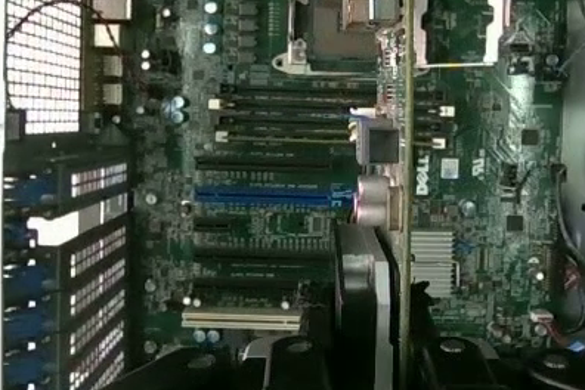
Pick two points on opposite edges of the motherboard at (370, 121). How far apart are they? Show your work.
Real size ~ 29.6 cm
Endpoints: (113, 121), (560, 121)
Apparent size = 560 - 113 = 447 px
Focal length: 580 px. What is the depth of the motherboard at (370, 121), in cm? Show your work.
Depth = focal length * real size / apparent size = 580 * 29.6 / 447 = 38.4 cm
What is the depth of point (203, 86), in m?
0.384
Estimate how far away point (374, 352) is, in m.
0.125
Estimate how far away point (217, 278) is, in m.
0.387
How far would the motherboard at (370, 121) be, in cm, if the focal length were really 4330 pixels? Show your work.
Depth = focal length * real size / apparent size = 4330 * 29.6 / 447 = 286.7 cm
